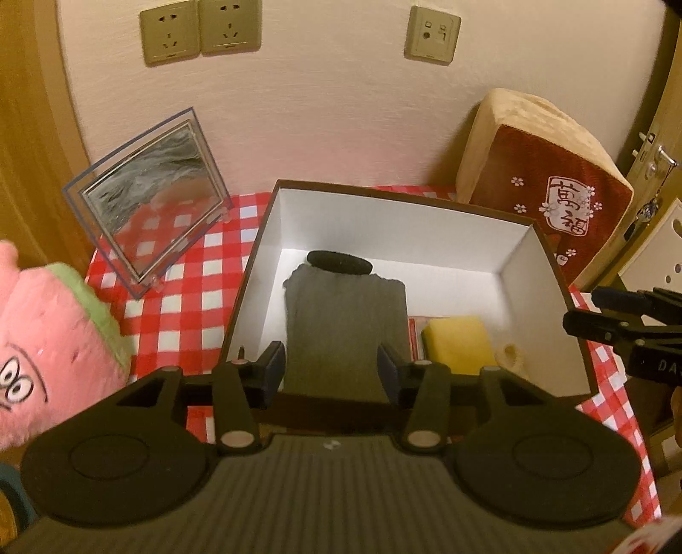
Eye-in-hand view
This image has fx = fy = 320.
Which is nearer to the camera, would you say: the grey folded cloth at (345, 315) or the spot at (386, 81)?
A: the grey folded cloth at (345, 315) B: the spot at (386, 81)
A: the grey folded cloth at (345, 315)
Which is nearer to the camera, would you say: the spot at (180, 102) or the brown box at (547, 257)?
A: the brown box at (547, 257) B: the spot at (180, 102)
A: the brown box at (547, 257)
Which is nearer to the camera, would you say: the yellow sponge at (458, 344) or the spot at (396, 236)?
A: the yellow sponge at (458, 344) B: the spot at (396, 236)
A: the yellow sponge at (458, 344)
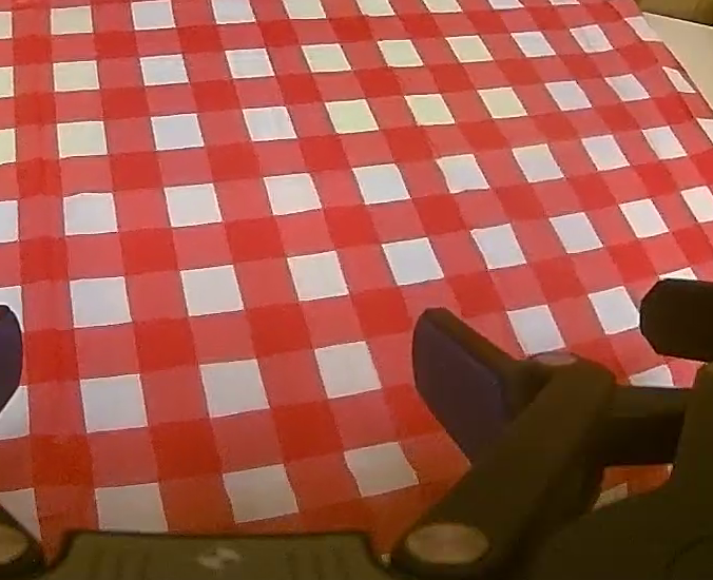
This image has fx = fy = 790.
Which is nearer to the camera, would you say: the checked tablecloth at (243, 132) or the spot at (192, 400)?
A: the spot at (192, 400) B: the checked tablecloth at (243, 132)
A: the spot at (192, 400)
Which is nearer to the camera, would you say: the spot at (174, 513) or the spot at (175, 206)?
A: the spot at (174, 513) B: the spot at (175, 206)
A: the spot at (174, 513)
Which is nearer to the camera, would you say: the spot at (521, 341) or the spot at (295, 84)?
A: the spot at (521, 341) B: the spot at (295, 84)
A: the spot at (521, 341)
